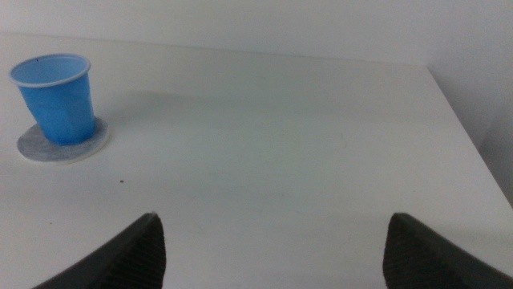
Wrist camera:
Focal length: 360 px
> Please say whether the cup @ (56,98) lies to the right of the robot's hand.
nope
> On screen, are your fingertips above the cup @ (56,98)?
Nope.
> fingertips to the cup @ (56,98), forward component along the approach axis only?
230 millimeters along the approach axis.
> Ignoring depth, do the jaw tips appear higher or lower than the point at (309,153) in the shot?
The jaw tips are lower in the shot.
